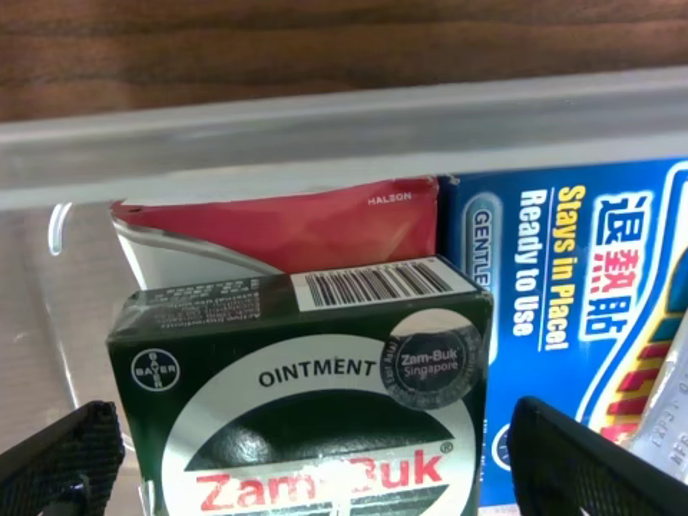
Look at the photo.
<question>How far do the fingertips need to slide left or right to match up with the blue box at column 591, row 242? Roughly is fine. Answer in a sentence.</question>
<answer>To be in line with the blue box at column 591, row 242, the fingertips should slide 7cm to the right.</answer>
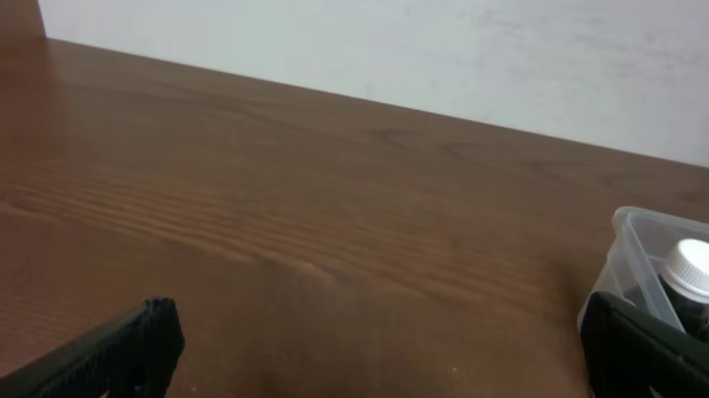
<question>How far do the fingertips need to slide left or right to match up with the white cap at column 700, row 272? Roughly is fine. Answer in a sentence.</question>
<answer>To be in line with the white cap at column 700, row 272, the fingertips should slide 17cm to the right.</answer>
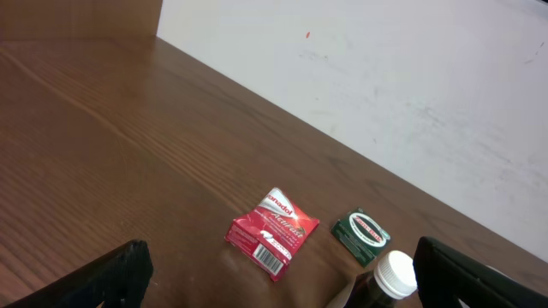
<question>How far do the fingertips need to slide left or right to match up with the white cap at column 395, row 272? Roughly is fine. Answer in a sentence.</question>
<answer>To be in line with the white cap at column 395, row 272, the fingertips should slide 9cm to the right.</answer>
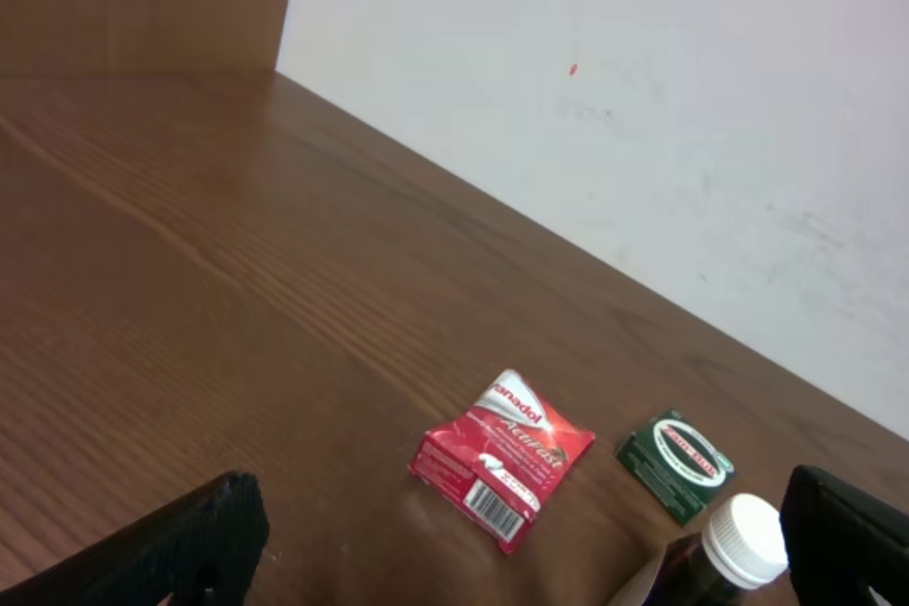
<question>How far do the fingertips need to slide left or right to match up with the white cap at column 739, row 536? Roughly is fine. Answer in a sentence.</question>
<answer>To be in line with the white cap at column 739, row 536, the fingertips should slide 9cm to the right.</answer>
